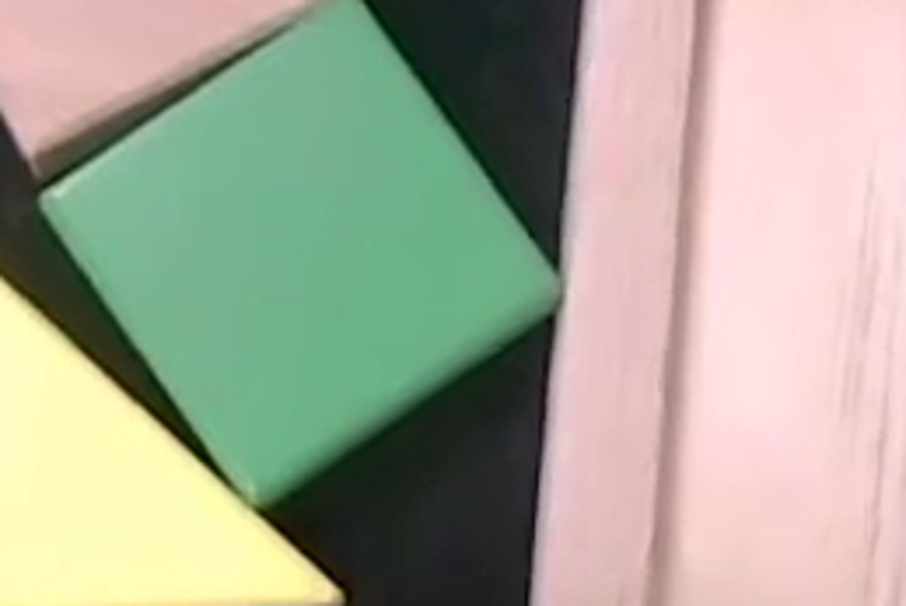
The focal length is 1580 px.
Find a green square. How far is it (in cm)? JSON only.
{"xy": [295, 239], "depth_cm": 15.4}
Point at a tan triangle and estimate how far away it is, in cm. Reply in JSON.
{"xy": [85, 12], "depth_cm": 16.3}
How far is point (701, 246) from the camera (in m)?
0.16
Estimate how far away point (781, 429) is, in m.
0.16
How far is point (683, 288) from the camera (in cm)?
16.1
